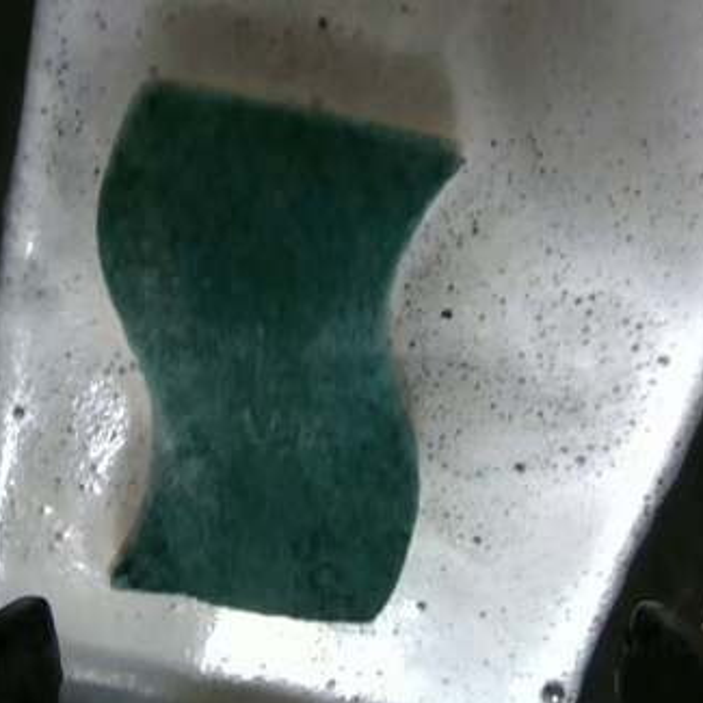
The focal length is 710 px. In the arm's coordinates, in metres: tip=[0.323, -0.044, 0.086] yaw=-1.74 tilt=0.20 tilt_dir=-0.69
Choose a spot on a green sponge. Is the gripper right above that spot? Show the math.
Green sponge: at (273, 370)
Spot straight below the gripper: (305, 429)
Gap right in the image ≈ -0.008 m
Gap up in the image ≈ 0.015 m
Image right, in the arm's axes = (cos(yaw), sin(yaw)) = (cos(-1.74), sin(-1.74)) = (-0.168, -0.986)
Image up, in the arm's axes = (-sin(yaw), cos(yaw)) = (0.986, -0.168)
Move = gap right × image right + gap up × image up = -0.008 × (-0.168, -0.986) + 0.015 × (0.986, -0.168) = (0.016, 0.005) m
Goal = tip + move = (0.323, -0.044) + (0.016, 0.005) = (0.339, -0.039) m
Distance to move = √(0.016² + 0.005²) = 0.017 m
Lined up (within 0.02 m)? 0.017 < 0.02, so yes
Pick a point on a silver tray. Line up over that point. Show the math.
Silver tray: at (595, 325)
Spot straight below the gripper: (305, 429)
Gap right in the image ≈ 0.073 m
Gap up in the image ≈ 0.026 m
Image right, in the arm's axes = (cos(yaw), sin(yaw)) = (cos(-1.74), sin(-1.74)) = (-0.168, -0.986)
Image up, in the arm's axes = (-sin(yaw), cos(yaw)) = (0.986, -0.168)
Move = gap right × image right + gap up × image up = 0.073 × (-0.168, -0.986) + 0.026 × (0.986, -0.168) = (0.013, -0.076) m
Goal = tip + move = (0.323, -0.044) + (0.013, -0.076) = (0.336, -0.120) m
Distance to move = √(0.013² + (-0.076)²) = 0.077 m
Lined up to begin with (within 0.02 m)? 0.077 ≥ 0.02, so no
